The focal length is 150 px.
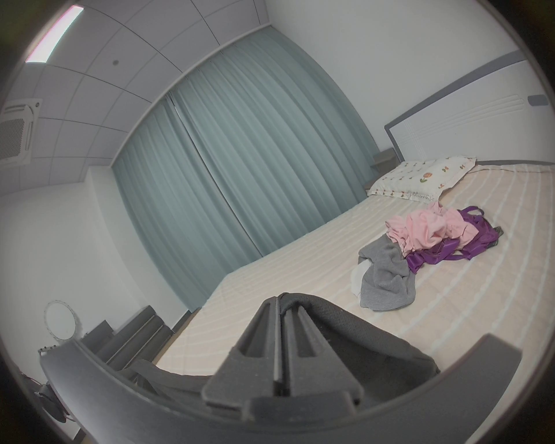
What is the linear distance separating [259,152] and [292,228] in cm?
85.0

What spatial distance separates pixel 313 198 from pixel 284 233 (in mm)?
475

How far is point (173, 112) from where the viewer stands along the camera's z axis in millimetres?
1405

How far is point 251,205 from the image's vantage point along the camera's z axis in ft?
5.048

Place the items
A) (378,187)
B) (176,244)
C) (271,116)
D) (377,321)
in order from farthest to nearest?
(176,244), (271,116), (378,187), (377,321)

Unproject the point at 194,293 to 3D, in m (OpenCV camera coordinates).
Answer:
(-1.192, 1.034, 1.883)

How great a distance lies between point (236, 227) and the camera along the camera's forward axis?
1.604m

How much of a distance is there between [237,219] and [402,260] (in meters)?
1.491

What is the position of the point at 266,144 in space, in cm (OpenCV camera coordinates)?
(-10.5, -77.5, 140.3)

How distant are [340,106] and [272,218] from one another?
140.3 cm

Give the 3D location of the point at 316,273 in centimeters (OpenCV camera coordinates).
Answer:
(17.2, 22.4, 61.9)

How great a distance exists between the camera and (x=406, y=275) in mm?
290

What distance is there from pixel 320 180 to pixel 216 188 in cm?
109.5

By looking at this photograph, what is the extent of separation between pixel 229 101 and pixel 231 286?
1.854 metres

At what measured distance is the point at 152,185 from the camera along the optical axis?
1627 mm

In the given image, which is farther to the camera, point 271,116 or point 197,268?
point 197,268

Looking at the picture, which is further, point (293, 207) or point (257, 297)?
point (293, 207)

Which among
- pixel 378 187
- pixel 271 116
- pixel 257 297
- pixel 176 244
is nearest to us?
pixel 257 297

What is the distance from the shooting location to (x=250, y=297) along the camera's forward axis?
741 mm

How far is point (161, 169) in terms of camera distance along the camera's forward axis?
156.8 cm

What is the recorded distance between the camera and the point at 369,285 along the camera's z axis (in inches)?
13.37

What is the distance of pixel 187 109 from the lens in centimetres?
138.6

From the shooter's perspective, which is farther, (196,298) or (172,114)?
(196,298)
